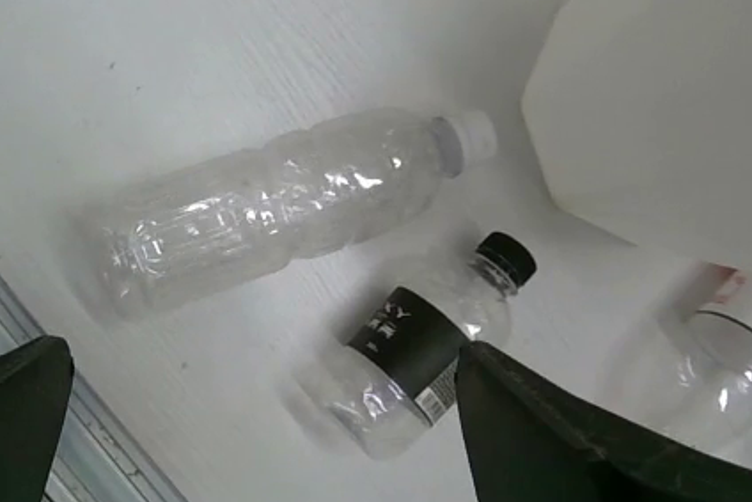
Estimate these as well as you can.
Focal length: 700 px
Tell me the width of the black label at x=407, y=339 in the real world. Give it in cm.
Maybe 4.6 centimeters.

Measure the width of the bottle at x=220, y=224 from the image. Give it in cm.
It's about 6.5 centimeters across.

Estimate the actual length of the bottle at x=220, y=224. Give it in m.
Probably 0.209 meters.

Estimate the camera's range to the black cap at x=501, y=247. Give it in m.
Its depth is about 0.368 meters.

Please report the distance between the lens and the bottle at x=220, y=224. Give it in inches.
Somewhere near 13.8 inches.

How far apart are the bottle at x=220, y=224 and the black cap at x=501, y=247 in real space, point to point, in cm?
The distance is about 14.8 centimeters.

